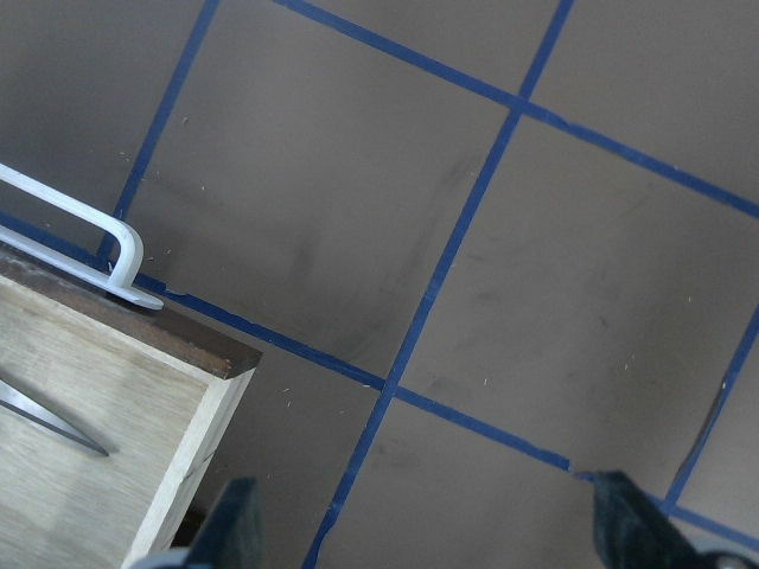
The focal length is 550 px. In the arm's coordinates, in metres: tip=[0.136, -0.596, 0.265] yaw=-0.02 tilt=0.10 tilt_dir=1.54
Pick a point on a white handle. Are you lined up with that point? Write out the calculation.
White handle: pixel (116, 283)
Spot straight below the gripper: (401, 360)
Error right in the image ~ -0.145 m
Error up in the image ~ 0.062 m
Image right, in the arm's axes = (cos(yaw), sin(yaw)) = (cos(-0.02), sin(-0.02)) = (1.000, -0.020)
Image up, in the arm's axes = (-sin(yaw), cos(yaw)) = (0.020, 1.000)
Move = error right * image right + error up * image up = -0.145 * (1.000, -0.020) + 0.062 * (0.020, 1.000) = (-0.144, 0.065) m
Target = tip + move = (0.136, -0.596) + (-0.144, 0.065) = (-0.008, -0.531) m
Distance to move = sqrt((-0.144)**2 + 0.065**2) = 0.158 m
Lined up (within 0.02 m)? 0.158 >= 0.02, so no
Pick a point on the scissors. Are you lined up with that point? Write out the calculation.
Scissors: pixel (14, 400)
Spot straight below the gripper: (401, 360)
Error right in the image ~ -0.219 m
Error up in the image ~ 0.000 m
Image right, in the arm's axes = (cos(yaw), sin(yaw)) = (cos(-0.02), sin(-0.02)) = (1.000, -0.020)
Image up, in the arm's axes = (-sin(yaw), cos(yaw)) = (0.020, 1.000)
Move = error right * image right + error up * image up = -0.219 * (1.000, -0.020) + 0.000 * (0.020, 1.000) = (-0.219, 0.004) m
Target = tip + move = (0.136, -0.596) + (-0.219, 0.004) = (-0.083, -0.592) m
Distance to move = sqrt((-0.219)**2 + 0.004**2) = 0.219 m
Lined up (within 0.02 m)? 0.219 >= 0.02, so no
